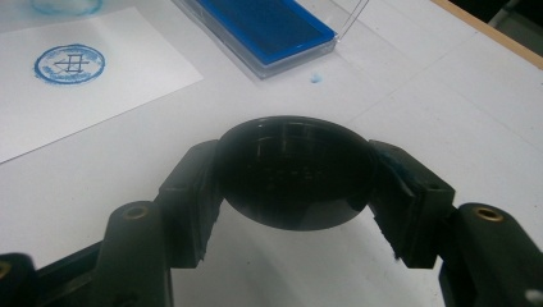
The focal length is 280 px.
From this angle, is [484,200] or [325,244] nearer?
[325,244]

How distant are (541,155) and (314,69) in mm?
204

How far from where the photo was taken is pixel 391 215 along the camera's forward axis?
0.268ft

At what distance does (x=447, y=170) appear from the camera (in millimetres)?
201

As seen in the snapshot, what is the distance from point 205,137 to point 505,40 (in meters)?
0.45

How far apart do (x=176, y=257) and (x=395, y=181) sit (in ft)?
0.21

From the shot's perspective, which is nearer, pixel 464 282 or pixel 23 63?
pixel 464 282

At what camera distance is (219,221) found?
14.7 cm

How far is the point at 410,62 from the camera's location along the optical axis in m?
0.28

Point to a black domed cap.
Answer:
(295, 169)

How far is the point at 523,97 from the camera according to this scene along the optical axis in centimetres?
28.0

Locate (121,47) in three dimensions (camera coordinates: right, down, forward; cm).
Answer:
(-11.1, -7.8, 20.4)

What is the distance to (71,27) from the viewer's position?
0.676ft

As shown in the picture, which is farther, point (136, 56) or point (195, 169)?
point (136, 56)

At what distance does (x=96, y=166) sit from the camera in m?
0.15

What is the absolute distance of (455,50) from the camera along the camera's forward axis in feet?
1.01

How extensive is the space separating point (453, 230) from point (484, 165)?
19.1 centimetres

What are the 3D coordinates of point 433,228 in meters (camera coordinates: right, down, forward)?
(0.042, 0.019, 0.072)
